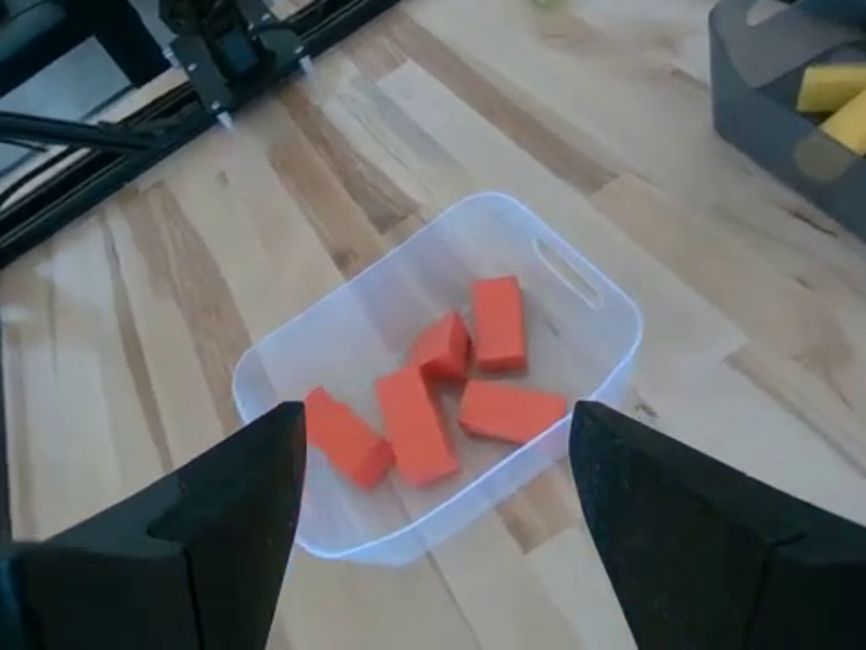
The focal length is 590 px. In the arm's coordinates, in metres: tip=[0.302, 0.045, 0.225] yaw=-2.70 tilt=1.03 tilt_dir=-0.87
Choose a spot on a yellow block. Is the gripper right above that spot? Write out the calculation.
Yellow block: pixel (834, 83)
Spot straight below the gripper: (596, 624)
Gap right in the image: about 0.207 m
Gap up in the image: about 0.291 m
Image right, in the arm's axes = (cos(yaw), sin(yaw)) = (cos(-2.70), sin(-2.70)) = (-0.904, -0.427)
Image up, in the arm's axes = (-sin(yaw), cos(yaw)) = (0.427, -0.904)
Move = gap right * image right + gap up * image up = 0.207 * (-0.904, -0.427) + 0.291 * (0.427, -0.904) = (-0.063, -0.351) m
New position = tip + move = (0.302, 0.045) + (-0.063, -0.351) = (0.239, -0.306) m
Length of the move = sqrt((-0.063)^2 + (-0.351)^2) = 0.357 m
Lined up (within 0.02 m)? 0.357 >= 0.02, so no
